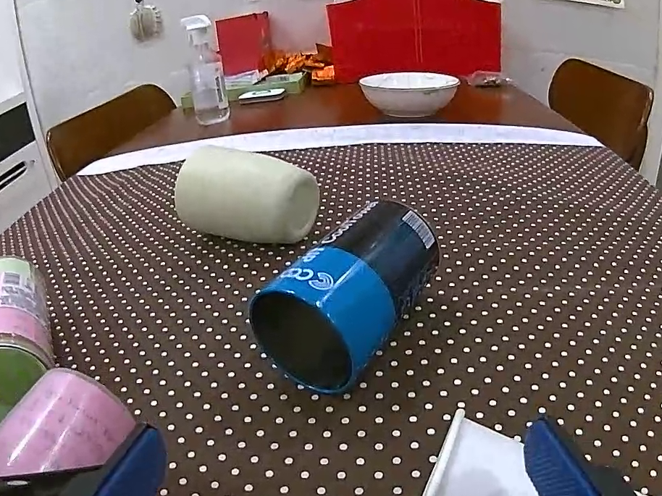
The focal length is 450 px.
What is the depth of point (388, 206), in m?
0.267
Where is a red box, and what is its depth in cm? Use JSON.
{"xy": [244, 38], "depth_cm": 98.3}
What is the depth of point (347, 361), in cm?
22.9
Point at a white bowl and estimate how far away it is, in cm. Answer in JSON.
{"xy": [397, 94], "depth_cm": 64.5}
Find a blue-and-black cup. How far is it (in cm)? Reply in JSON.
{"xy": [365, 290], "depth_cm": 21.8}
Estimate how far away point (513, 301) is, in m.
0.288
